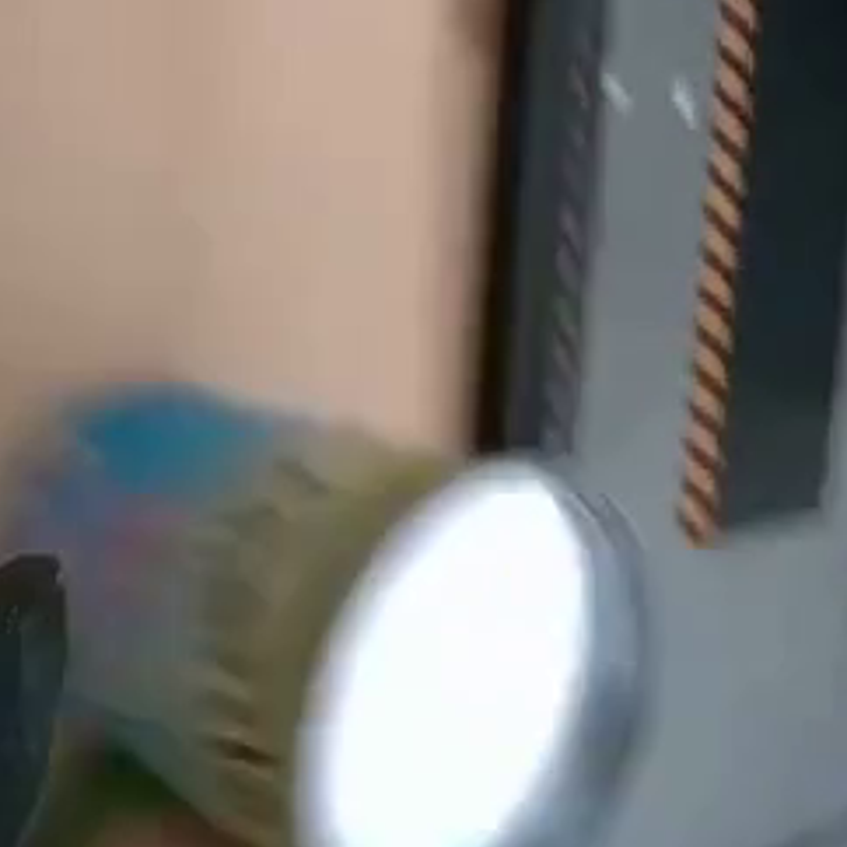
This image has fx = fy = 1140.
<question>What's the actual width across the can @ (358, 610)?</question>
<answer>I'd say 5.8 cm.</answer>
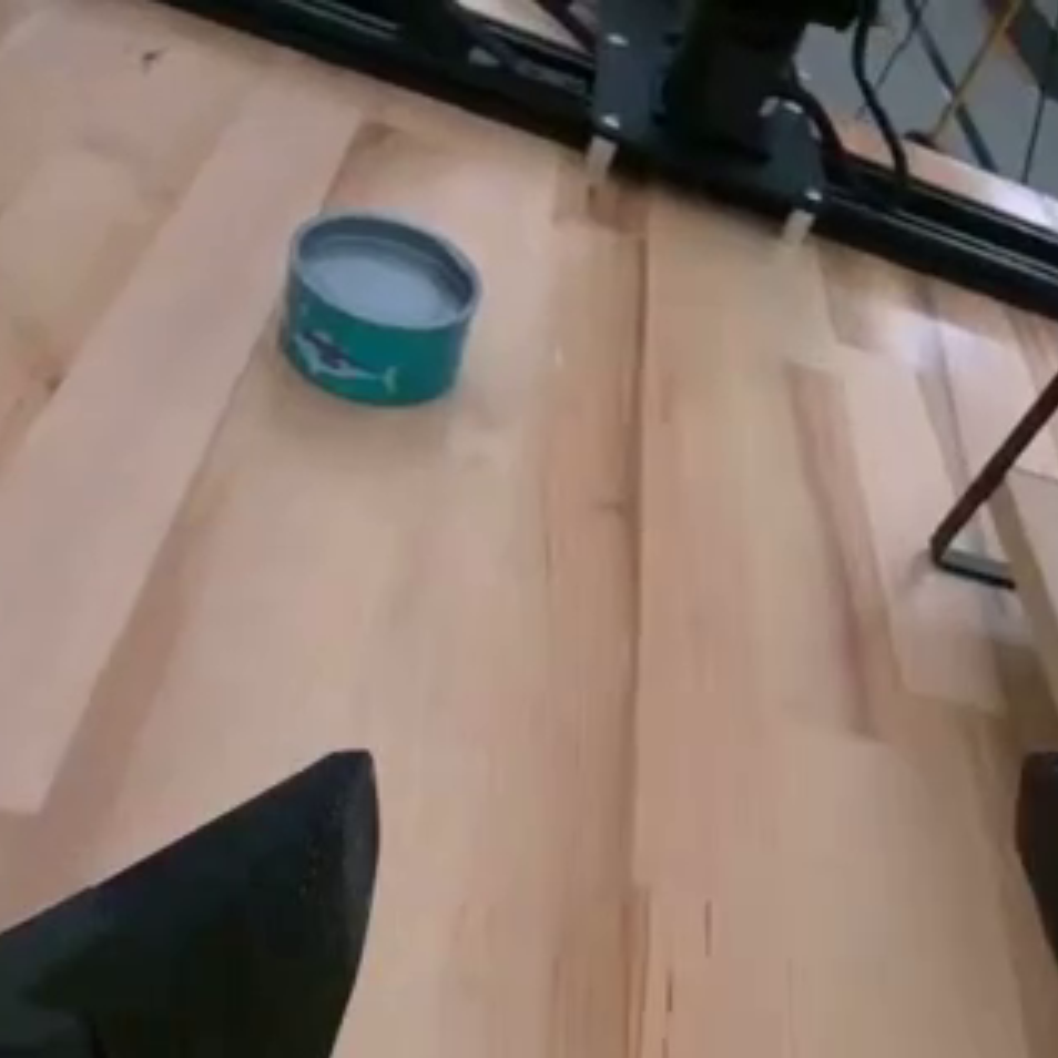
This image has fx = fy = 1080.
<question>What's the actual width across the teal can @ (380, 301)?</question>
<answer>I'd say 5.8 cm.</answer>
